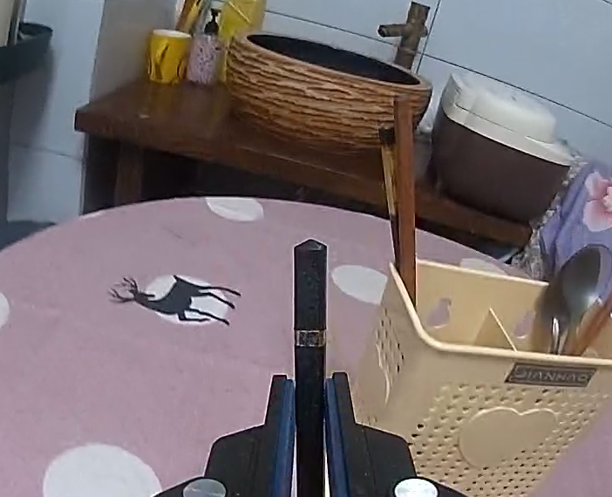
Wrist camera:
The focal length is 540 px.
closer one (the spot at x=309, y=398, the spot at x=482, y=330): The spot at x=309, y=398
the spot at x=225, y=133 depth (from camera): 85.0 centimetres
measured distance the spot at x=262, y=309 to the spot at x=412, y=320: 25.7 centimetres
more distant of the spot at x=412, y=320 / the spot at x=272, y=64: The spot at x=272, y=64
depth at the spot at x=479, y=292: 28.4 centimetres
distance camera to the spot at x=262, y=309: 46.4 centimetres
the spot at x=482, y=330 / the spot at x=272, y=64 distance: 63.7 centimetres
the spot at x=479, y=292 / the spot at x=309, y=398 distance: 19.4 centimetres
